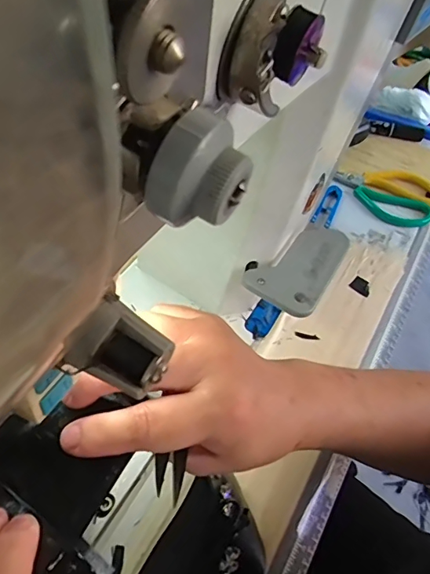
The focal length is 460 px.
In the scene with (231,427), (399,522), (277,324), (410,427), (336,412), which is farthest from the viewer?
(399,522)

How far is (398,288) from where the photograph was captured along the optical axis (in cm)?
54.0

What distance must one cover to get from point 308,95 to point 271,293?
18.1 centimetres

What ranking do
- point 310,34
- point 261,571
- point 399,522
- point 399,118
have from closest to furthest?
point 310,34, point 261,571, point 399,522, point 399,118

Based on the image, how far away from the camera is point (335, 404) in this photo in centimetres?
27.3

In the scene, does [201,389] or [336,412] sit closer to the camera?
[201,389]

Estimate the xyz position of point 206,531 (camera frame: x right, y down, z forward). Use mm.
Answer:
(-7, 205, 392)

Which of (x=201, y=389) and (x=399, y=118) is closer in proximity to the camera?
(x=201, y=389)

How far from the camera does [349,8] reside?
0.743 ft

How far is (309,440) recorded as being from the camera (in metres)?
0.26

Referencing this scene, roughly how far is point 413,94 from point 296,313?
51.9cm

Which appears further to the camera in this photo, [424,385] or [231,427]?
[424,385]

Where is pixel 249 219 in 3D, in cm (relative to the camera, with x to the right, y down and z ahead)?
(3.0, -5.7, 39.5)

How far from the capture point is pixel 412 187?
2.087ft

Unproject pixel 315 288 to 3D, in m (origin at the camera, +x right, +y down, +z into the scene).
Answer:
(0.091, 0.002, 0.420)

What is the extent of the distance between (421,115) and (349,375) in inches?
22.95

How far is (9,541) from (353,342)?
0.39 meters

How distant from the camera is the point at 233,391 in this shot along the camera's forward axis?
8.40 inches

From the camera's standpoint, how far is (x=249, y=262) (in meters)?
0.43

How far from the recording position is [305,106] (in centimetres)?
28.9

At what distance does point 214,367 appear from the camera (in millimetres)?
217

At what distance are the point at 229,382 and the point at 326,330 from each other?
1.008ft

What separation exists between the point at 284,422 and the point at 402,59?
3.079ft
